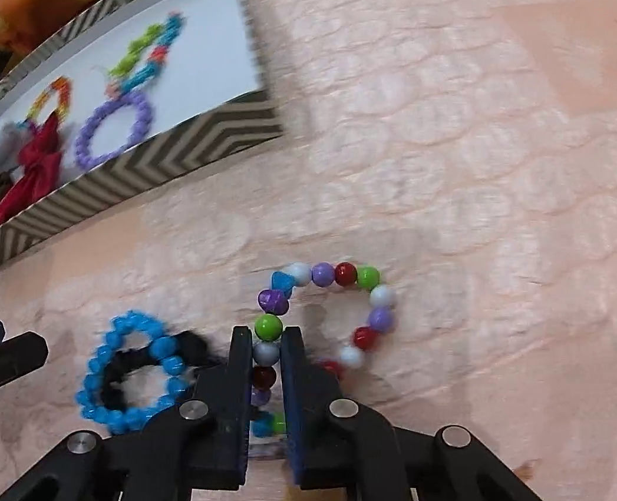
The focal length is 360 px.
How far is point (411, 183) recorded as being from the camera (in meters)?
0.154

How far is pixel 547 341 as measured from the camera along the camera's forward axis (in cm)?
11.7

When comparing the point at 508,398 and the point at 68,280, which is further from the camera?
the point at 68,280

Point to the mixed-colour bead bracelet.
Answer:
(322, 320)

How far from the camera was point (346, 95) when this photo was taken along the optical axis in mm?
179

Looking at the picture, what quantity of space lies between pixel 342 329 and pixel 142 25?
0.304m

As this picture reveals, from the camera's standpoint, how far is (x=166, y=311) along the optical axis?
0.519 feet

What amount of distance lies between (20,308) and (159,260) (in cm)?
12.2

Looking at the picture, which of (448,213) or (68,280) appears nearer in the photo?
(448,213)

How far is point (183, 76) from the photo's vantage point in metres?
0.210

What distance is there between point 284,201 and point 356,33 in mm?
123

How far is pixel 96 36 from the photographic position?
0.269m

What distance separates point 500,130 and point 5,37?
0.484 m

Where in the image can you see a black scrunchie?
(190, 347)

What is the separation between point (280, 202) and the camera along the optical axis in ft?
0.541

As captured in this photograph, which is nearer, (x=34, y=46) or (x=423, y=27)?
(x=423, y=27)

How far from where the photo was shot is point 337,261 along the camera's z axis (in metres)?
0.149

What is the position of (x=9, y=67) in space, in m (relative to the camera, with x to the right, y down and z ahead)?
(-0.492, -0.315, 0.398)

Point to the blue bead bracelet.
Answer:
(131, 382)

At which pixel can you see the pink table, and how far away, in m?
(490,182), 0.146 m

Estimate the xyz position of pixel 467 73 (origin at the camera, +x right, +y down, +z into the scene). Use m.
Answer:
(0.089, -0.094, 0.167)
